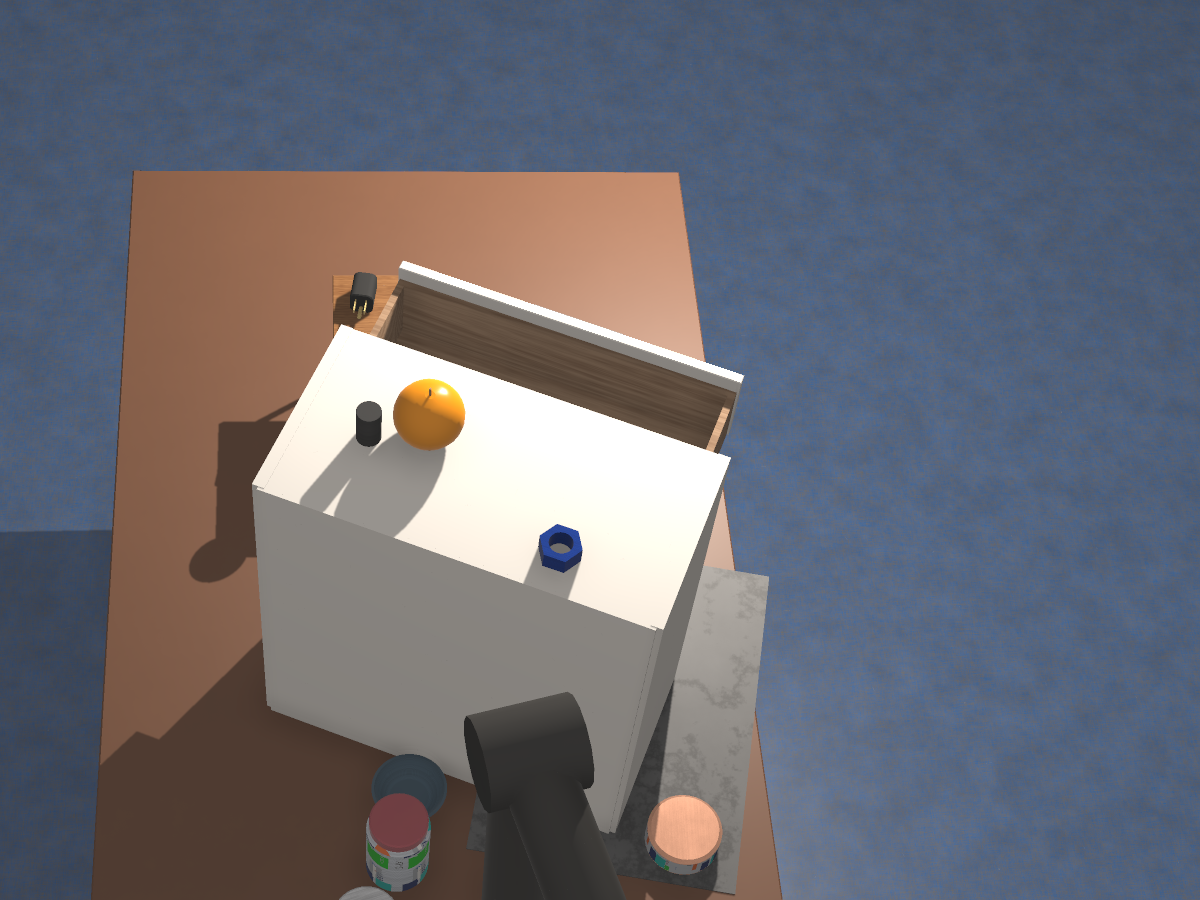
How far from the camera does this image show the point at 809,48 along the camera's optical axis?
443.6cm

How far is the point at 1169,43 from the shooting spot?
4.554m

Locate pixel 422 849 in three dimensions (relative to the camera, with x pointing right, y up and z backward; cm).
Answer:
(-19.0, -42.8, -224.6)

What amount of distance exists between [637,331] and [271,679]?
73.8 centimetres

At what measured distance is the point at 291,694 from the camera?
7.793 ft

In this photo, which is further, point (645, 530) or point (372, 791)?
point (372, 791)

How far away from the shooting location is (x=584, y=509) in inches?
81.82

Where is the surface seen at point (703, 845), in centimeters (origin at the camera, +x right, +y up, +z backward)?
(11.6, -44.1, -233.9)

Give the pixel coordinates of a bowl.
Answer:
(411, 780)

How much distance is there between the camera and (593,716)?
85.69 inches

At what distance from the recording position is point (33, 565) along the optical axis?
3.528 metres

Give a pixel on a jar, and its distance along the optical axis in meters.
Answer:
(397, 842), 2.221 meters

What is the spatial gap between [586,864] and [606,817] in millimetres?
661

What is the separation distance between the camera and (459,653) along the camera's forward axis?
2.170m

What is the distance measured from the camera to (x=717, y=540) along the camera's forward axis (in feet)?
8.600

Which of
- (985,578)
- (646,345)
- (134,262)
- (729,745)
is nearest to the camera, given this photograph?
(646,345)

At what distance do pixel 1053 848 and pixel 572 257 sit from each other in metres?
1.312

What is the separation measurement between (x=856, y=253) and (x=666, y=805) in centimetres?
196.6

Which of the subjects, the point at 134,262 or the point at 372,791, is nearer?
the point at 372,791
